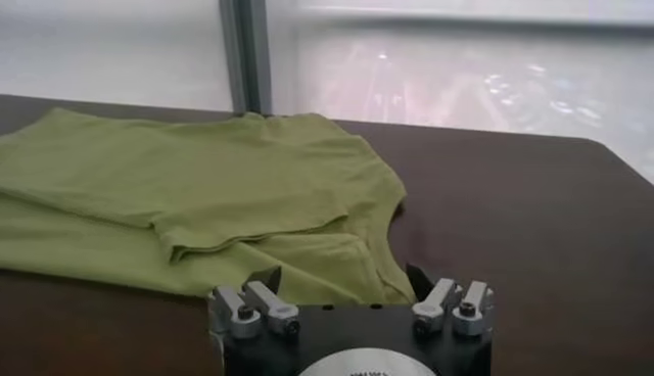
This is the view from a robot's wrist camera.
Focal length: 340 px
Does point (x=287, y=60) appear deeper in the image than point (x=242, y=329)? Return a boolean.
True
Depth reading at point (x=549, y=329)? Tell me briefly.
Around 25.0 centimetres.
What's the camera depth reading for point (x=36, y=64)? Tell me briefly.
About 81.9 centimetres from the camera.
